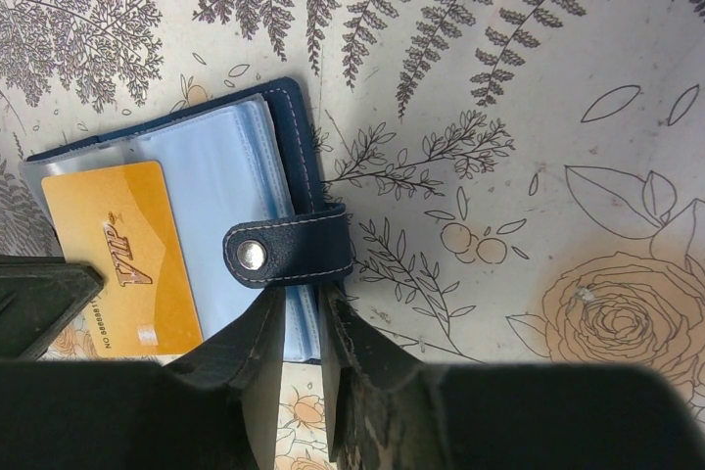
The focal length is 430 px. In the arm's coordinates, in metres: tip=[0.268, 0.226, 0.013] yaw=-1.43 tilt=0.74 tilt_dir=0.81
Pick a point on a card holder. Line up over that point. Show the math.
Card holder: at (301, 235)
Where the gripper would land: (301, 291)
Gap right in the picture ≈ 0.009 m
Gap up in the picture ≈ 0.026 m
Picture right, in the arm's axes = (cos(yaw), sin(yaw)) = (cos(-1.43), sin(-1.43)) = (0.140, -0.990)
Picture up, in the arm's axes = (-sin(yaw), cos(yaw)) = (0.990, 0.140)
Move = gap right × picture right + gap up × picture up = 0.009 × (0.140, -0.990) + 0.026 × (0.990, 0.140) = (0.027, -0.005) m
Target = tip + move = (0.268, 0.226) + (0.027, -0.005) = (0.295, 0.221) m
Length of the move = √(0.027² + (-0.005)²) = 0.027 m
Lined up to begin with (within 0.02 m)? 0.027 ≥ 0.02, so no
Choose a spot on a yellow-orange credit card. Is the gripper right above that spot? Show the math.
Yellow-orange credit card: at (111, 201)
Where the gripper would land: (301, 291)
Gap right in the picture ≈ -0.080 m
Gap up in the picture ≈ 0.026 m
Picture right, in the arm's axes = (cos(yaw), sin(yaw)) = (cos(-1.43), sin(-1.43)) = (0.140, -0.990)
Picture up, in the arm's axes = (-sin(yaw), cos(yaw)) = (0.990, 0.140)
Move = gap right × picture right + gap up × picture up = -0.080 × (0.140, -0.990) + 0.026 × (0.990, 0.140) = (0.015, 0.083) m
Target = tip + move = (0.268, 0.226) + (0.015, 0.083) = (0.283, 0.309) m
Length of the move = √(0.015² + 0.083²) = 0.084 m
Lined up (within 0.02 m)? 0.084 ≥ 0.02, so no
